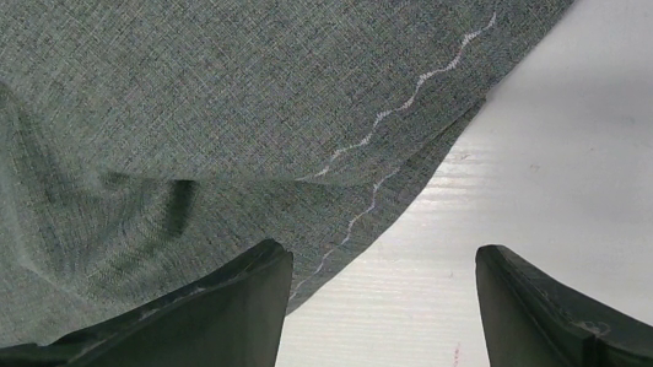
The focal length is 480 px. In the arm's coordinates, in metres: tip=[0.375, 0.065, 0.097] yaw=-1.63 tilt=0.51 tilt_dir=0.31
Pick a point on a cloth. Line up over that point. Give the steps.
Cloth: at (233, 74)
Spot straight below the gripper: (419, 164)
Gap right in the picture ≈ -0.073 m
Gap up in the picture ≈ 0.043 m
Picture right, in the arm's axes = (cos(yaw), sin(yaw)) = (cos(-1.63), sin(-1.63)) = (-0.059, -0.998)
Picture up, in the arm's axes = (-sin(yaw), cos(yaw)) = (0.998, -0.059)
Move = gap right × picture right + gap up × picture up = -0.073 × (-0.059, -0.998) + 0.043 × (0.998, -0.059) = (0.047, 0.070) m
Goal = tip + move = (0.375, 0.065) + (0.047, 0.070) = (0.422, 0.135) m
Distance to move = √(0.047² + 0.070²) = 0.084 m
Lined up to begin with (within 0.02 m)? 0.084 ≥ 0.02, so no
